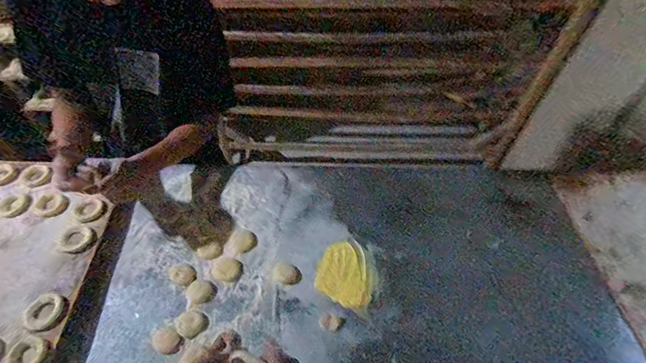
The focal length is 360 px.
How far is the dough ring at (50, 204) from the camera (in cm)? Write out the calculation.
Opposite edges: (32, 208), (69, 201)
True span ≈ 8.5 cm
Span in the image = √((69 − 32)² + (208 − 201)²) = 38 px
Distance = focal length × true span / span in the image = 360 × 8.5 / 38 = 80.5 cm
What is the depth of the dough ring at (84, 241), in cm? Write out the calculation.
Opposite edges: (59, 239), (97, 238)
True span ≈ 8.0 cm
Span in the image = √((97 − 59)² + (239 − 238)²) = 38 px
Distance = focal length × true span / span in the image = 360 × 8.0 / 38 = 75.8 cm
